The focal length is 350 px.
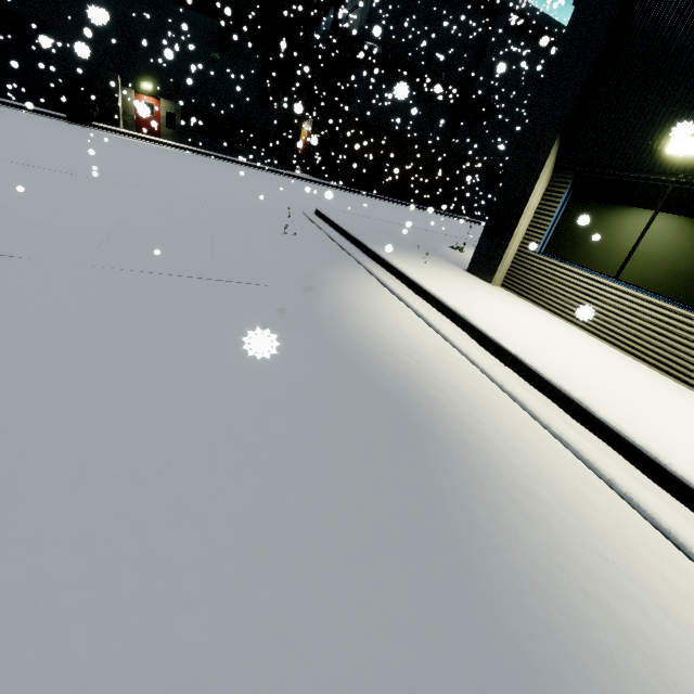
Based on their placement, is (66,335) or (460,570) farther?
(66,335)

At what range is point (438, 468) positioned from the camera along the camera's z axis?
2.48 m

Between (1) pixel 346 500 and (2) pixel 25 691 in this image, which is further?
(1) pixel 346 500

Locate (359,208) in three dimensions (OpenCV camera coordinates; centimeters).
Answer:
(65, -718, 1803)

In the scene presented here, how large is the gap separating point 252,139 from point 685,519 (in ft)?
99.5

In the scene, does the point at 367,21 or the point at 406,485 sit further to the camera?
the point at 367,21

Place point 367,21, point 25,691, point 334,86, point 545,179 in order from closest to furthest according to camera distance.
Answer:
point 25,691 → point 545,179 → point 367,21 → point 334,86

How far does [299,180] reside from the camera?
2569 cm

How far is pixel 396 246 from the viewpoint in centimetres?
882

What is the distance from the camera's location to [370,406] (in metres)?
2.93

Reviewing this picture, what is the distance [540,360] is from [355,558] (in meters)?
3.31

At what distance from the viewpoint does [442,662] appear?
1452 millimetres

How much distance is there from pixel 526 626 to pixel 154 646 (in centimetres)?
163

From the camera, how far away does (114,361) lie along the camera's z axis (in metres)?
2.62

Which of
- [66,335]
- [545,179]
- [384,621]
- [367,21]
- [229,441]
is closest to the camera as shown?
[384,621]

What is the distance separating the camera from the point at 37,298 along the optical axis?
10.2 ft

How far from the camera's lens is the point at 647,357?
5008 mm

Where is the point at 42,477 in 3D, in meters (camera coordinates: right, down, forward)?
(-1.51, 0.65, 1.73)

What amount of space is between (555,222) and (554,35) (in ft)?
114

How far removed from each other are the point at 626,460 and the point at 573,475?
0.67 metres

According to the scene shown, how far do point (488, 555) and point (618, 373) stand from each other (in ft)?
12.3

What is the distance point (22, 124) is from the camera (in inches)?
562

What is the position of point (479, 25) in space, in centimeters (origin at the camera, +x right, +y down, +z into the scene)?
(1038, -2513, 2712)
